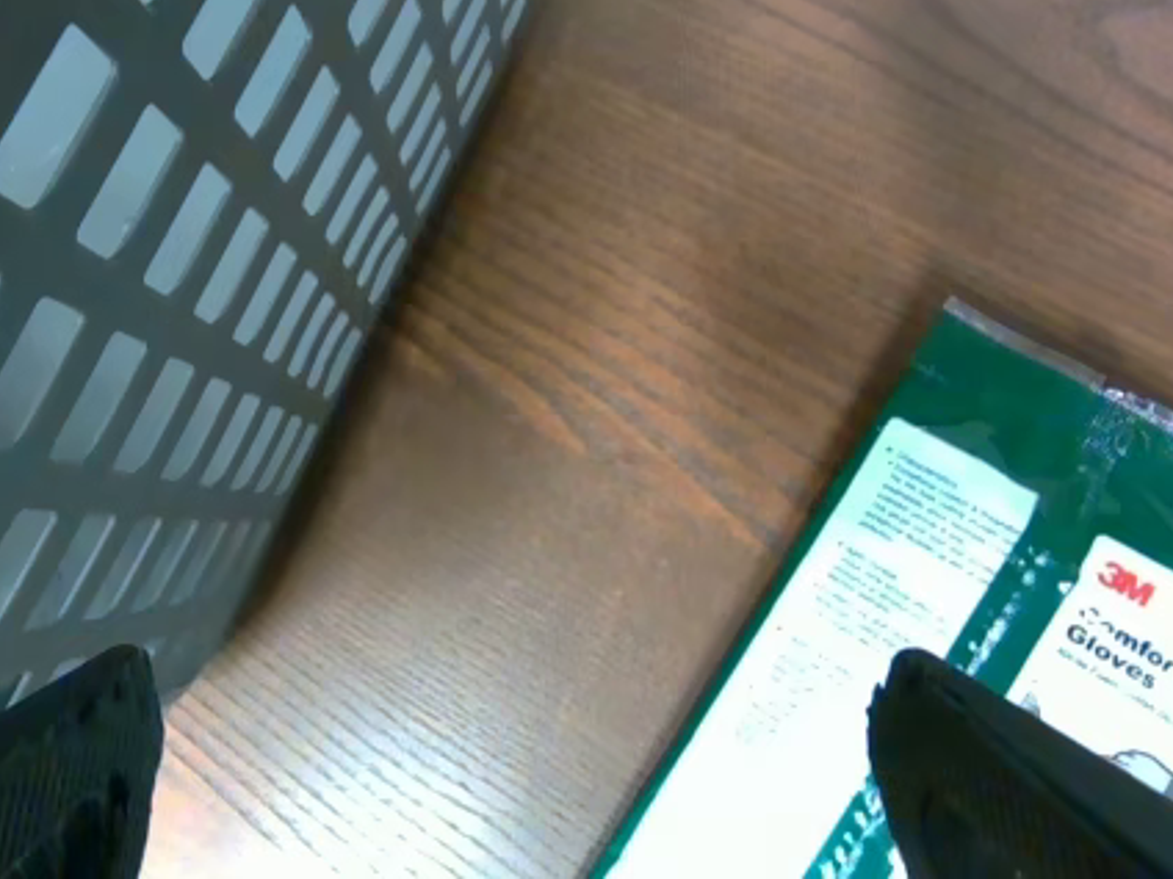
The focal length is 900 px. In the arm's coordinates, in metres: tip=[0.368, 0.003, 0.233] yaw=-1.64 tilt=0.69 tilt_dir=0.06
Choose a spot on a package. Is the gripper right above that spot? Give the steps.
Package: at (1049, 537)
Going straight down, the gripper lands at: (568, 625)
Gap right in the image ≈ 0.151 m
Gap up in the image ≈ 0.031 m
Image right, in the arm's axes = (cos(yaw), sin(yaw)) = (cos(-1.64), sin(-1.64)) = (-0.069, -0.998)
Image up, in the arm's axes = (-sin(yaw), cos(yaw)) = (0.998, -0.069)
Move = gap right * image right + gap up * image up = 0.151 * (-0.069, -0.998) + 0.031 * (0.998, -0.069) = (0.021, -0.153) m
New position = tip + move = (0.368, 0.003) + (0.021, -0.153) = (0.389, -0.150) m
Distance to move = sqrt(0.021^2 + (-0.153)^2) = 0.154 m
Lined up (within 0.02 m)? 0.154 >= 0.02, so no
